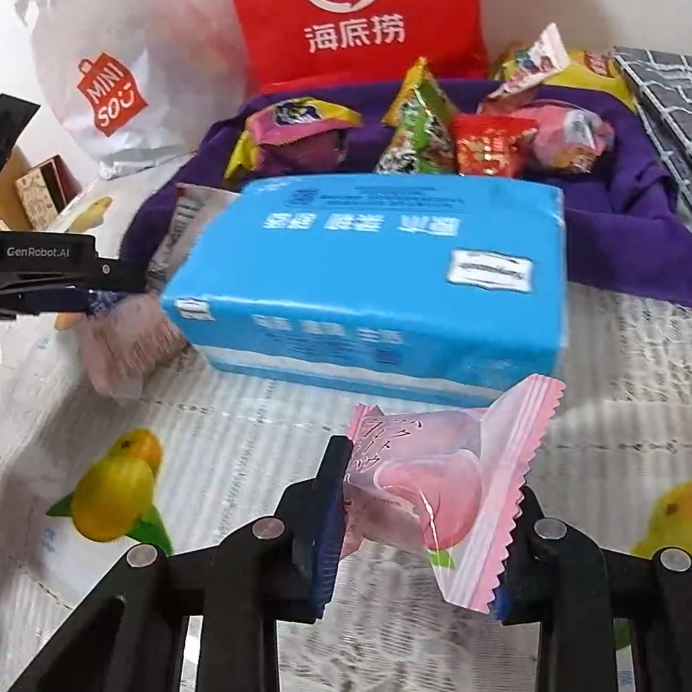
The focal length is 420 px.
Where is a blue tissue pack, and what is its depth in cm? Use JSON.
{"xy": [425, 287], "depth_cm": 13.1}
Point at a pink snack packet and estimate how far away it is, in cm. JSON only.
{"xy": [433, 482], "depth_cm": 9.3}
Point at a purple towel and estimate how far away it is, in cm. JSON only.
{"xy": [627, 238], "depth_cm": 17.7}
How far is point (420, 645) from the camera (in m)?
0.111
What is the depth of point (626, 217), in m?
0.176
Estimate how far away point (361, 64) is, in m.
0.326
